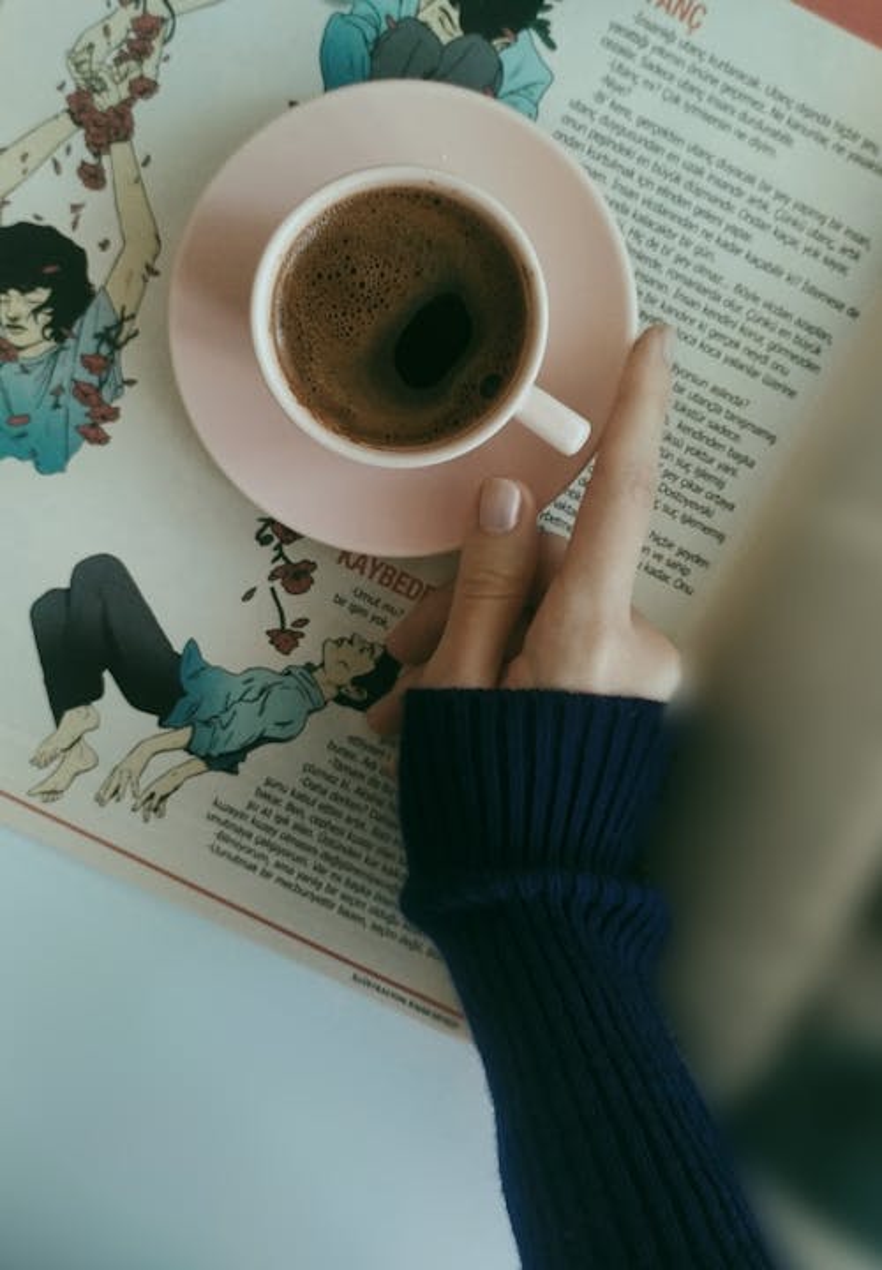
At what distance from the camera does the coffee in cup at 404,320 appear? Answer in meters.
About 0.422 m.
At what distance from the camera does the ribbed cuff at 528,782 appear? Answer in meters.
About 0.404 m.
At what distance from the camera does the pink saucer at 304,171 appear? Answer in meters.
About 0.406 m.
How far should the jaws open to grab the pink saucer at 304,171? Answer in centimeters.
Approximately 11.8 cm.
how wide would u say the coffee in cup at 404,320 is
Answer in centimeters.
Roughly 7.6 cm.
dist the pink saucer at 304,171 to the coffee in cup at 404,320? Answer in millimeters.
About 45 mm, straight-line.
